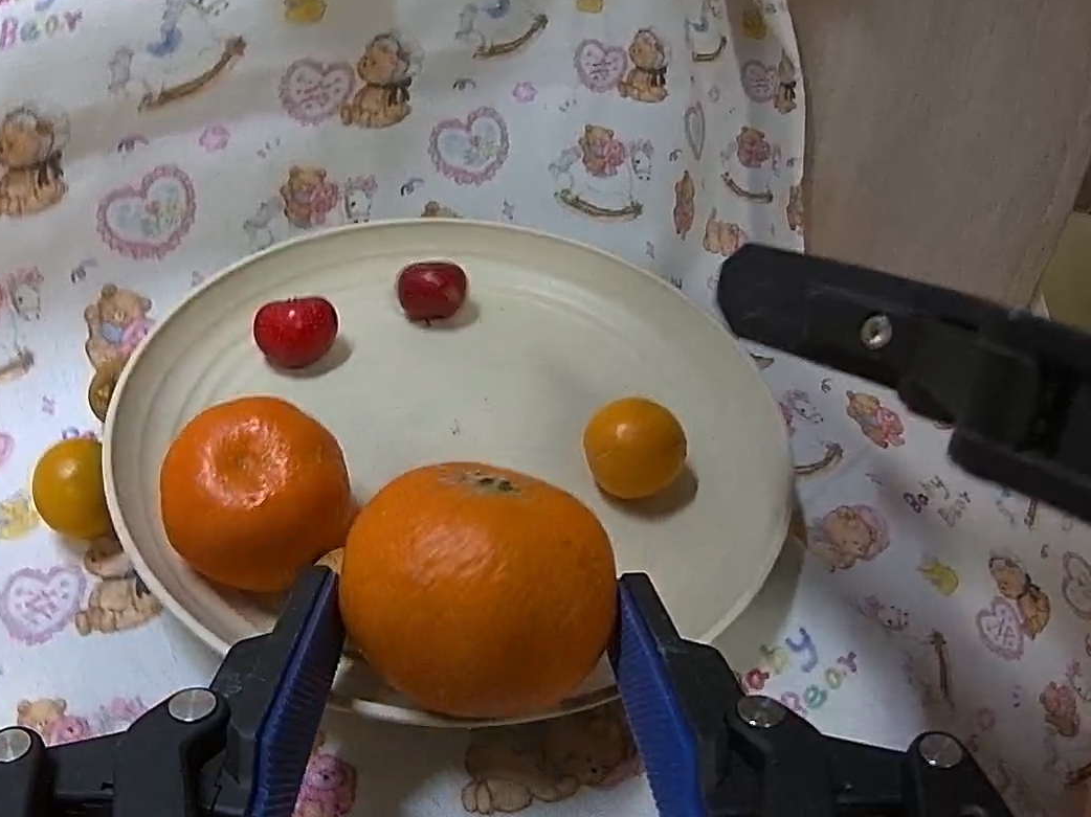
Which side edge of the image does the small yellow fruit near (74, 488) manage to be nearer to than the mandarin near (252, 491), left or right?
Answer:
left
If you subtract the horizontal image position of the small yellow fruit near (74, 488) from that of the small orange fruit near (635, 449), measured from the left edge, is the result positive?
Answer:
yes
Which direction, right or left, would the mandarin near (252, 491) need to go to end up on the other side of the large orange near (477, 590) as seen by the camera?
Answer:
right
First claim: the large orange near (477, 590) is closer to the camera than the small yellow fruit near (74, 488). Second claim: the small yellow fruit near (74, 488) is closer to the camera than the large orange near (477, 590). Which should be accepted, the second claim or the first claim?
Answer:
the first claim
